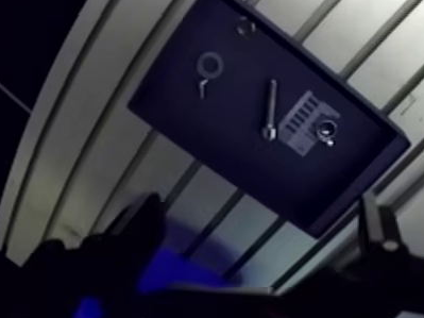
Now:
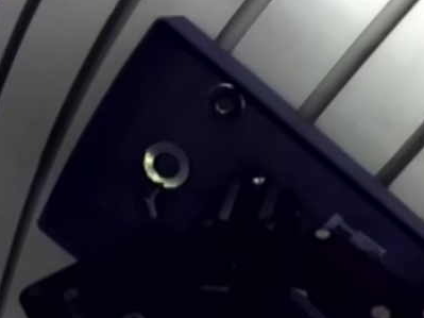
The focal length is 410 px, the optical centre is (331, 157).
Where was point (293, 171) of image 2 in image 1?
[290, 65]
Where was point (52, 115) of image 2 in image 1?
[141, 32]
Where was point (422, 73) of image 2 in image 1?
[366, 13]
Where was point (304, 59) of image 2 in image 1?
[299, 3]
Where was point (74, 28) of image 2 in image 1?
out of view
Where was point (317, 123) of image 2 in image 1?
[305, 40]
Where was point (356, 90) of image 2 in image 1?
[328, 22]
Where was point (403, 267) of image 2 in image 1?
[356, 133]
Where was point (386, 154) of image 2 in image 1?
[345, 59]
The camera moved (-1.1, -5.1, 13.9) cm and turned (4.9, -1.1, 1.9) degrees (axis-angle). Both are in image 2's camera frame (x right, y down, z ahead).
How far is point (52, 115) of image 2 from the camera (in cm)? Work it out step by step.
Same point in image 1: (141, 32)
Lens distortion: too large to triangulate
Depth ≈ 17.5 cm
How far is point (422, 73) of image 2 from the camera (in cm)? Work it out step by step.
Same point in image 1: (366, 13)
Lens distortion: too large to triangulate
Depth ≈ 18.3 cm
